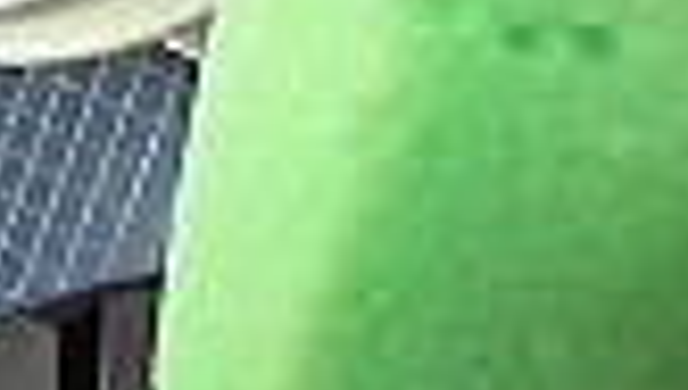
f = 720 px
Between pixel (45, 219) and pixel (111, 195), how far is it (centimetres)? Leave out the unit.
10.1

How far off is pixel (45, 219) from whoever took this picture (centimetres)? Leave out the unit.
82.7

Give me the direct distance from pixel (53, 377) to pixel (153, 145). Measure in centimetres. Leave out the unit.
34.9

